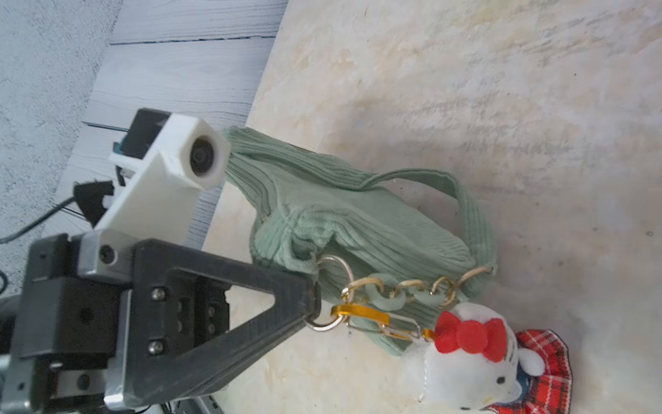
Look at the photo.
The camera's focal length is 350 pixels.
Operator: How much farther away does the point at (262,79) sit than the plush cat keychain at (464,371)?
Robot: 522 mm.
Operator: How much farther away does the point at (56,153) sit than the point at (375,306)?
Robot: 404 mm.
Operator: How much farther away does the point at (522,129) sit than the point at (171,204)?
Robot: 60 mm.
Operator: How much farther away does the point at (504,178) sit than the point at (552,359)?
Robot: 77 mm.
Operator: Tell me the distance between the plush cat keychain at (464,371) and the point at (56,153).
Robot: 634 mm.
